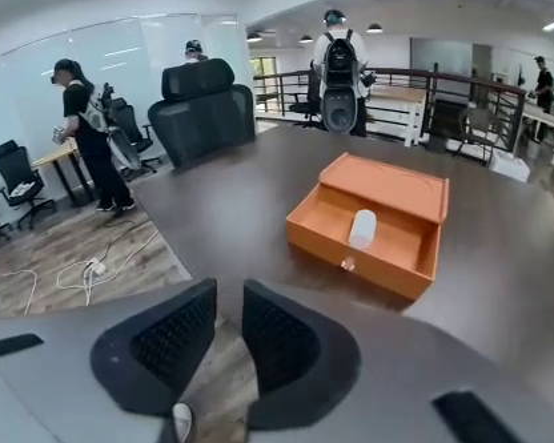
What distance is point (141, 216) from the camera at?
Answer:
172.0 centimetres
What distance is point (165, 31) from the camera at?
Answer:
206.8 centimetres
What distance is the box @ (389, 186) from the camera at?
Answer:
39.5 centimetres
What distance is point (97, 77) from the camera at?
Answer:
167.9 centimetres
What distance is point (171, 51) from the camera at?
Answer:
231.9 centimetres
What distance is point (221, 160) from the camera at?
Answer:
71.8 centimetres
